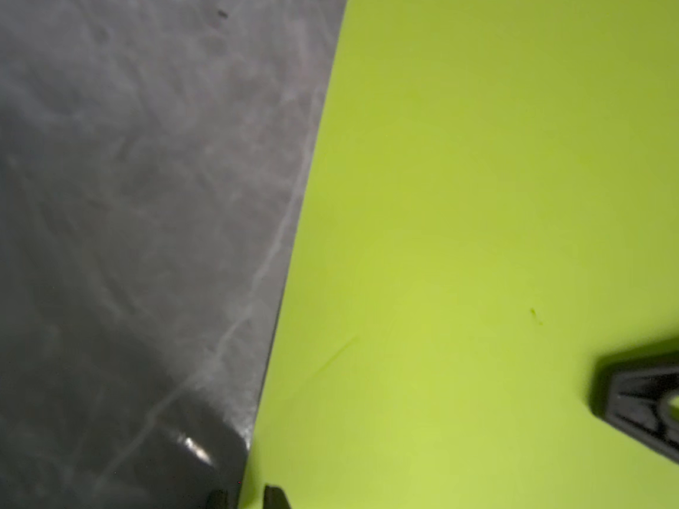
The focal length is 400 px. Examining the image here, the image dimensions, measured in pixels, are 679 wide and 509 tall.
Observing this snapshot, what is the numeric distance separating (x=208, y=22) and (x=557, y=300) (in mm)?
113

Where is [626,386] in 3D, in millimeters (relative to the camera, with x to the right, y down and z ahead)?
(82, 37, 136)

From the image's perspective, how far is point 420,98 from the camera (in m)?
0.103

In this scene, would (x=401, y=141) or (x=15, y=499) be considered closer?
(x=15, y=499)

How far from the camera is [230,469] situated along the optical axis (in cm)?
8.8

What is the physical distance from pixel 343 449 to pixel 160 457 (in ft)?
0.151

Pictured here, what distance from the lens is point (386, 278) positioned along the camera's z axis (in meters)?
0.103

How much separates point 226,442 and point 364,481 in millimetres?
39

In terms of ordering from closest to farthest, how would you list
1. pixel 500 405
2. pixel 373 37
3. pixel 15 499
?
pixel 15 499
pixel 373 37
pixel 500 405

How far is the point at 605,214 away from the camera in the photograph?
0.427ft

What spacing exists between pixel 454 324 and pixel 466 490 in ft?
0.151

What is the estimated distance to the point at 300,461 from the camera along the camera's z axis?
96 millimetres

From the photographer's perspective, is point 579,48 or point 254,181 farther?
point 579,48

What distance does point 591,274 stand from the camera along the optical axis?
0.428ft

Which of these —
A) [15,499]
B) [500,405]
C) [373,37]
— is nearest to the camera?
[15,499]

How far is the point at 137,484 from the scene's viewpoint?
0.248 feet

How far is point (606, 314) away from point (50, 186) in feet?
0.487

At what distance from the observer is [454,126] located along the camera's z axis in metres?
0.108

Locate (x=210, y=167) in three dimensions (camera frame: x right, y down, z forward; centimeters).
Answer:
(-2.7, -1.7, 8.0)

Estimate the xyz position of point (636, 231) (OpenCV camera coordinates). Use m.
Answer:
(0.082, -0.005, 0.136)

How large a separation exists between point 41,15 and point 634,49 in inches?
5.67

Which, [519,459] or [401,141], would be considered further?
[519,459]

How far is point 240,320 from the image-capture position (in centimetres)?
8.7
